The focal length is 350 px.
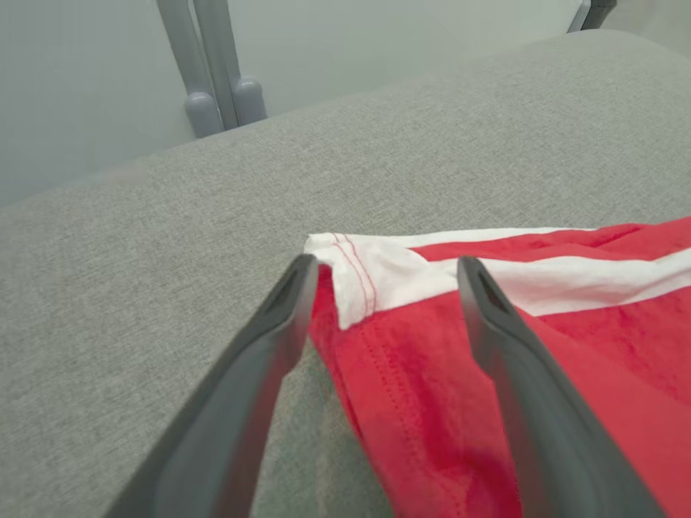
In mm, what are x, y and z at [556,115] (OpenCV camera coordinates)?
(173, -118, 268)

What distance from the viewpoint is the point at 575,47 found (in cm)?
36.7

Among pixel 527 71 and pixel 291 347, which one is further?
pixel 527 71

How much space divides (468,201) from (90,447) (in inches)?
8.19

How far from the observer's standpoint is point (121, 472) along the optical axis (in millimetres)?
128

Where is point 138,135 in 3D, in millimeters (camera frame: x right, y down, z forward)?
(-271, -163, 474)

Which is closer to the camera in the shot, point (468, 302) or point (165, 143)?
point (468, 302)

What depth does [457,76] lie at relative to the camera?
305 mm

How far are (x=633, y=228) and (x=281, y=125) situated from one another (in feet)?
0.771

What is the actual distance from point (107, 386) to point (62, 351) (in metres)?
0.028

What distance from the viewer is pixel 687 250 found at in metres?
0.162

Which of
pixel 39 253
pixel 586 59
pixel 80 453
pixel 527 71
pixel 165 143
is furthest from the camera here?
pixel 165 143

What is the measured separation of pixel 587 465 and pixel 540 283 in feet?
0.363

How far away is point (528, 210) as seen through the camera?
20.3 cm

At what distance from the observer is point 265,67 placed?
507mm

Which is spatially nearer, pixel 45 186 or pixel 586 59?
pixel 586 59

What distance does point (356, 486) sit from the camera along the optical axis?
126mm

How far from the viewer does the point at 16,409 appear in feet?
0.455

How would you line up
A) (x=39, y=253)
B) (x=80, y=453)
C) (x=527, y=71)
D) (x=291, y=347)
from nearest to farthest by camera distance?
(x=291, y=347) < (x=80, y=453) < (x=39, y=253) < (x=527, y=71)

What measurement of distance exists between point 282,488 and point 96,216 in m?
0.171

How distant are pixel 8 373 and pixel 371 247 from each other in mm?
154

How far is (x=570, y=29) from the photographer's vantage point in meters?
0.877

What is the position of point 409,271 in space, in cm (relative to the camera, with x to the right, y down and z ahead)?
(2.5, 0.5, 13.8)
